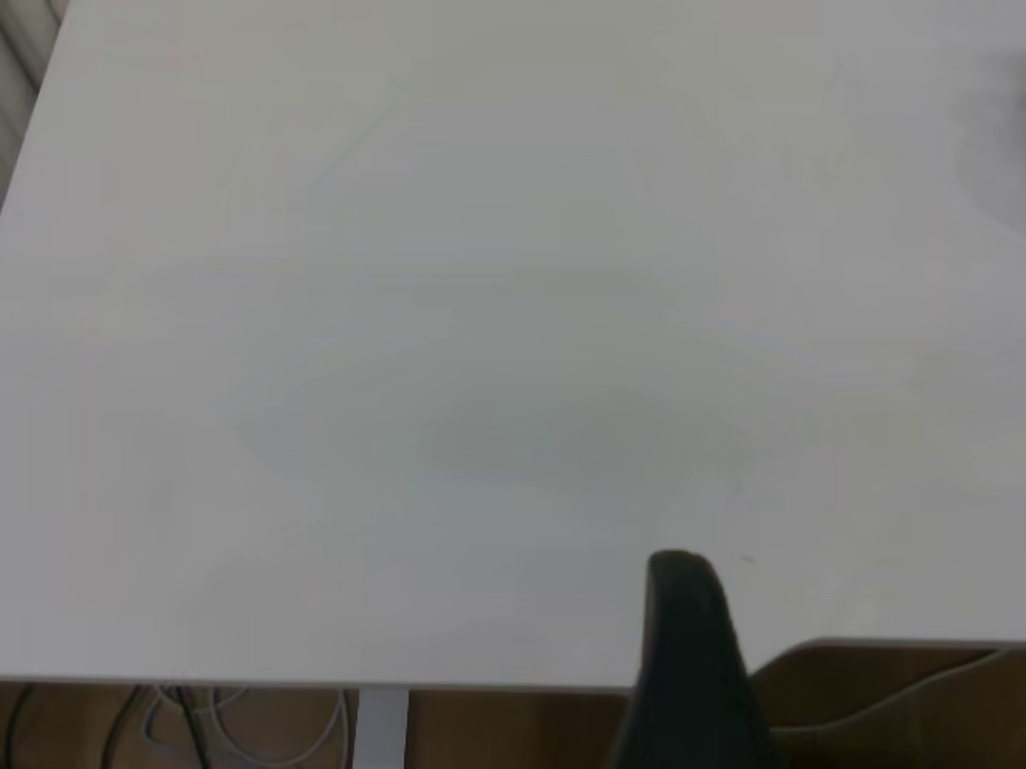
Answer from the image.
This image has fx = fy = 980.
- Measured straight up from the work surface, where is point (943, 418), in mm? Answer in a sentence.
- Its height is 0 mm.
